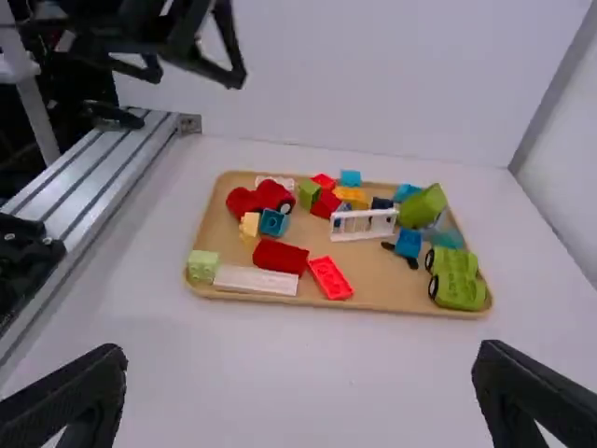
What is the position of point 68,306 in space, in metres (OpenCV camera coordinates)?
(-0.252, 0.085, 0.395)

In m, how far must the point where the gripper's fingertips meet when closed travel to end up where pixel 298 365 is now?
0.293

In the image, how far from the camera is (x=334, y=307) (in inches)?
16.87

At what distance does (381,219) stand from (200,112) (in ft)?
1.376

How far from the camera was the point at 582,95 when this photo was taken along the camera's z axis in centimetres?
59.4

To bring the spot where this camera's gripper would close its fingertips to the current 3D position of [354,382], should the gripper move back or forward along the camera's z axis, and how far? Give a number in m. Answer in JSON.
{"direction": "forward", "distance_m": 0.266}

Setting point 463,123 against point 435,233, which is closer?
point 435,233

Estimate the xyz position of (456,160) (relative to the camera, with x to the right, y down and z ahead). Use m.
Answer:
(0.318, -0.138, 0.738)

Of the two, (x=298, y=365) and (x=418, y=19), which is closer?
(x=298, y=365)

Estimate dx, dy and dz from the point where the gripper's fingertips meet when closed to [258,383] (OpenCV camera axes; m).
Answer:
(-0.040, 0.114, 0.256)

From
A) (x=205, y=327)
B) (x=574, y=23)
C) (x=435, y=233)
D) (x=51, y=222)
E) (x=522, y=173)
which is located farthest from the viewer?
(x=522, y=173)

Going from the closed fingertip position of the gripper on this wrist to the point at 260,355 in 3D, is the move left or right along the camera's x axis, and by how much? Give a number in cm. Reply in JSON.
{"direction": "left", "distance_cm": 4.1}

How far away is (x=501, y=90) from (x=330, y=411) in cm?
61.7

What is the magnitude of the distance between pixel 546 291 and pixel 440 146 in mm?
347

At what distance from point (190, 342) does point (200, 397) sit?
60mm

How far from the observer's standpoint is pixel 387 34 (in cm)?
60.5

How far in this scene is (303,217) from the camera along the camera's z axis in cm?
54.8

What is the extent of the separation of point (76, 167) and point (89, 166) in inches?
0.63

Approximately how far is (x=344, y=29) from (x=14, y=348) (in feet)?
2.034

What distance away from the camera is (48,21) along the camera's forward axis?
0.754 feet

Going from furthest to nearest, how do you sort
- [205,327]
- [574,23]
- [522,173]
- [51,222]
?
1. [522,173]
2. [574,23]
3. [51,222]
4. [205,327]

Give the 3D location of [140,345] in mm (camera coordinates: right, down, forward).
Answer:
(-161, 119, 368)

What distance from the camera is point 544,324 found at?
440 millimetres

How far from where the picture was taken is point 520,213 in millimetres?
624

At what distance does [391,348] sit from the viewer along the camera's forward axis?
1.292 ft

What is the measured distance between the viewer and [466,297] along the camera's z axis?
1.413ft
